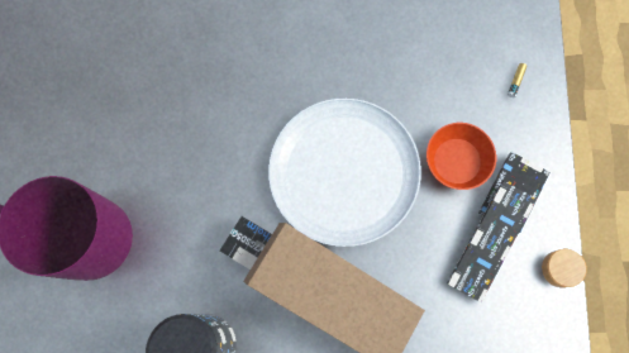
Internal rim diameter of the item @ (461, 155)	7.7 cm
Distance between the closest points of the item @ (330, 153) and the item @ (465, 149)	0.9 cm
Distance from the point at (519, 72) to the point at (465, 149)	11.9 cm
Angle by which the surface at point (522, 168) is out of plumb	90°
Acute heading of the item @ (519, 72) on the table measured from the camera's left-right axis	66°
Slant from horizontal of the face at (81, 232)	0°
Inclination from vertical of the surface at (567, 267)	90°
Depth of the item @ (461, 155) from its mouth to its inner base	2.5 cm
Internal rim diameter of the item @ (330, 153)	17.3 cm
